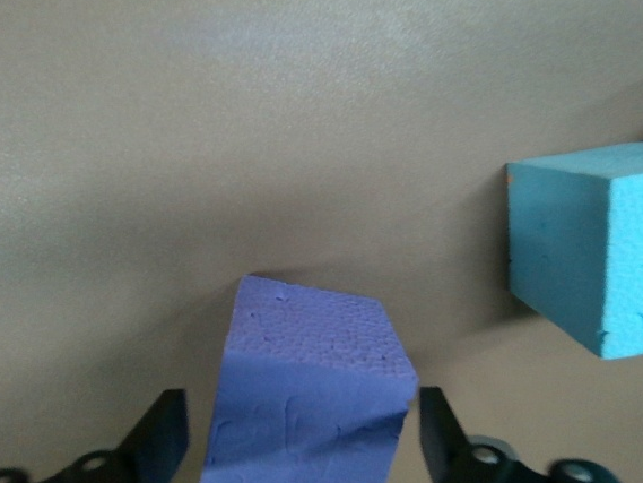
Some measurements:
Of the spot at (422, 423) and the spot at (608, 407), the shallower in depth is the spot at (422, 423).
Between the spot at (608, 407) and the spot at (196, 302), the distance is 8.1 inches.
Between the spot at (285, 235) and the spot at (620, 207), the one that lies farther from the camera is the spot at (285, 235).
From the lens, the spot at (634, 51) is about 6.7 inches away.
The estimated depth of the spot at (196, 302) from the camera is 7.1 inches.
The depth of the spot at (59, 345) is 7.1 inches.
